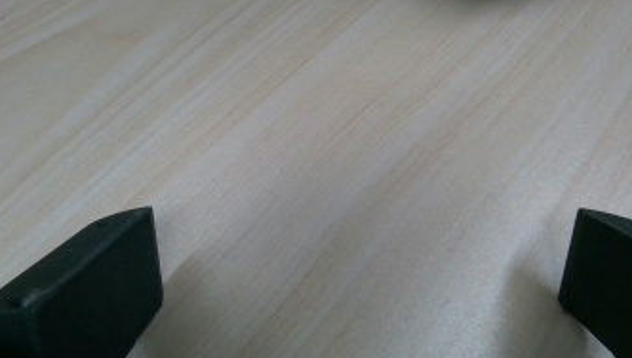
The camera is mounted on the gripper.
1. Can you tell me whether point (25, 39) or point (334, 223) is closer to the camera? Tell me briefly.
Looks like point (334, 223).
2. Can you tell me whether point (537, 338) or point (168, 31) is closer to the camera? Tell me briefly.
Looks like point (537, 338).
